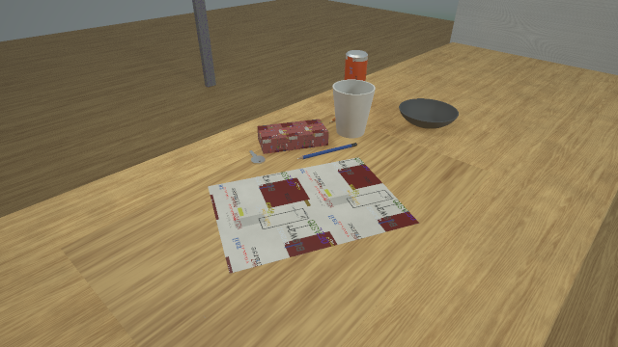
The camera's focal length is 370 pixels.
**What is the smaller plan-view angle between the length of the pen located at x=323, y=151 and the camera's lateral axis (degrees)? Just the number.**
26

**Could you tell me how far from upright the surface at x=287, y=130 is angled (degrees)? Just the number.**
90

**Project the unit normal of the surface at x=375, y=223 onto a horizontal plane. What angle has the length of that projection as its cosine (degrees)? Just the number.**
90

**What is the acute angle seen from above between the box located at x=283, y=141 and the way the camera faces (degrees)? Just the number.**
74

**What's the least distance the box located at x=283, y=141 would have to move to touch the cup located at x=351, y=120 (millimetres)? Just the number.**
33

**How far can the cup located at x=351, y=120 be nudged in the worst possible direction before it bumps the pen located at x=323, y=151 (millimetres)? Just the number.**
30

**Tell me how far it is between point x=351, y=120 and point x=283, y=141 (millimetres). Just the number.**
151

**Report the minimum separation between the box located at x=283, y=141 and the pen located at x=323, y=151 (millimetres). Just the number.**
23

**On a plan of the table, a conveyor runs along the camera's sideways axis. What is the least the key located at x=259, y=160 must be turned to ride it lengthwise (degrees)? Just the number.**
62

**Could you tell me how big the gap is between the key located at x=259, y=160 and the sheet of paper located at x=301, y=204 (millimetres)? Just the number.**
42

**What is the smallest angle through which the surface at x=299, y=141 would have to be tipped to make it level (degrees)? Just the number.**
90

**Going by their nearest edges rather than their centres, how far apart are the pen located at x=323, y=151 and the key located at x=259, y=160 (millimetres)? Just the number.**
62

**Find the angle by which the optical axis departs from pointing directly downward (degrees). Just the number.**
56

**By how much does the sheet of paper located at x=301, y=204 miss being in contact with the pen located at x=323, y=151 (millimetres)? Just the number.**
28

